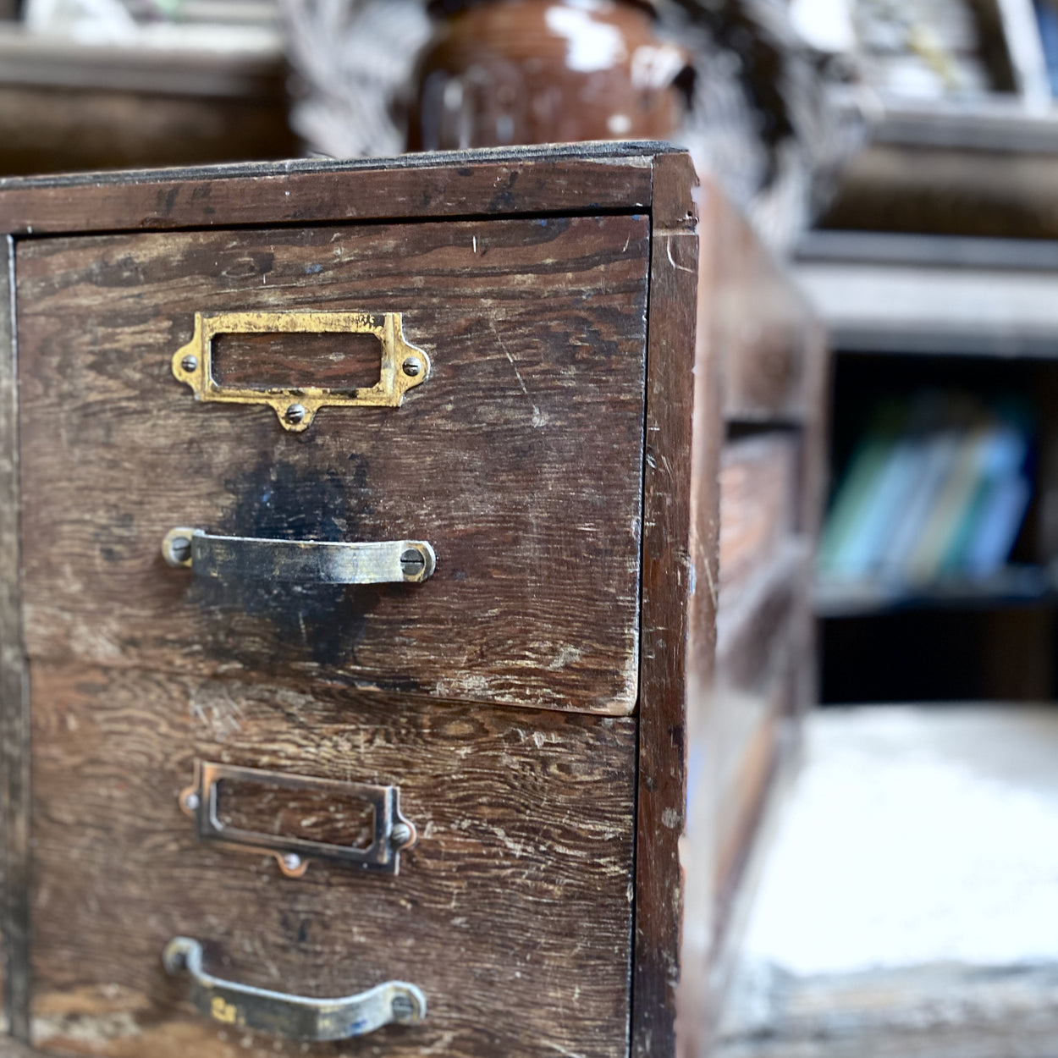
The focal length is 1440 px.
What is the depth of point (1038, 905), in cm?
59.7
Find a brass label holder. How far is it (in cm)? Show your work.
Pixel: (304, 398)
Endpoints: (173, 360), (428, 366)
Apparent size = sqrt((428 - 173)^2 + (366 - 360)^2) = 255 px
Physical size ≈ 7.9 cm
Depth = focal length * physical size / apparent size = 1440 * 7.9 / 255 = 44.6 cm
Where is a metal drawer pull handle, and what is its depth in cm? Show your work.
Pixel: (300, 559)
Endpoints: (162, 551), (435, 564)
Apparent size = sqrt((435 - 162)^2 + (564 - 551)^2) = 273 px
Physical size ≈ 8.3 cm
Depth = focal length * physical size / apparent size = 1440 * 8.3 / 273 = 43.8 cm
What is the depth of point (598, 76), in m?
0.543
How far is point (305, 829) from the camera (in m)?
0.467
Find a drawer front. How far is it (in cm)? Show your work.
Pixel: (351, 470)
Endpoints: (21, 436), (639, 474)
Apparent size = sqrt((639 - 21)^2 + (474 - 436)^2) = 619 px
Physical size ≈ 19.1 cm
Depth = focal length * physical size / apparent size = 1440 * 19.1 / 619 = 44.4 cm
